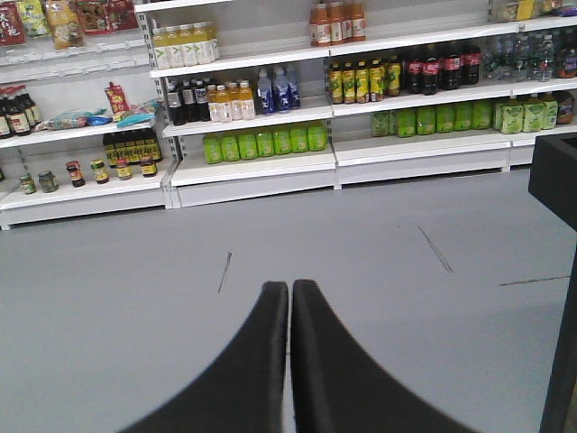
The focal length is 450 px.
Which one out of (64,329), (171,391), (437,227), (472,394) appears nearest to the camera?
(472,394)

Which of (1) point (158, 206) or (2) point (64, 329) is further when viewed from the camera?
(1) point (158, 206)

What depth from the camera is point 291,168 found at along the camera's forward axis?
238.9 centimetres

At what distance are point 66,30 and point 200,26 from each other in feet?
2.50

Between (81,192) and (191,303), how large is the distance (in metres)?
1.16

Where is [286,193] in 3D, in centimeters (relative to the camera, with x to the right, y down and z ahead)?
(0.0, -5.7, 246.9)

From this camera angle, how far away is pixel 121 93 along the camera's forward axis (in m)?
2.57

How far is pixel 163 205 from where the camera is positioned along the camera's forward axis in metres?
2.50

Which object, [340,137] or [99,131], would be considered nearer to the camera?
[99,131]

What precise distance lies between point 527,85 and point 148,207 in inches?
83.64

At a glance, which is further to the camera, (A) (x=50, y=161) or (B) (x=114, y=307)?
(A) (x=50, y=161)

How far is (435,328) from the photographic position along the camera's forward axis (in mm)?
1414

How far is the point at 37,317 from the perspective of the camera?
1734 millimetres

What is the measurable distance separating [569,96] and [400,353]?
6.128 feet

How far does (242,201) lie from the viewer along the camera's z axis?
96.60 inches

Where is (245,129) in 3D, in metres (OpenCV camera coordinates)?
(-0.228, -0.419, 2.511)

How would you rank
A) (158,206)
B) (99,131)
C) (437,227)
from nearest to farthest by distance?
(437,227)
(99,131)
(158,206)

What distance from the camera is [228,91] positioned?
232.7cm

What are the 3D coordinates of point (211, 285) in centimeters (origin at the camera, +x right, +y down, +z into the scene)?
(-29.7, 32.5, 177.6)

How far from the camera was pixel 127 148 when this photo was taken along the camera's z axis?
8.499 ft

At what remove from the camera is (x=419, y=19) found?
2462 millimetres

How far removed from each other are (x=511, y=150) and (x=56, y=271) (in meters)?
2.31

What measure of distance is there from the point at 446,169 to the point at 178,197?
146.3 cm
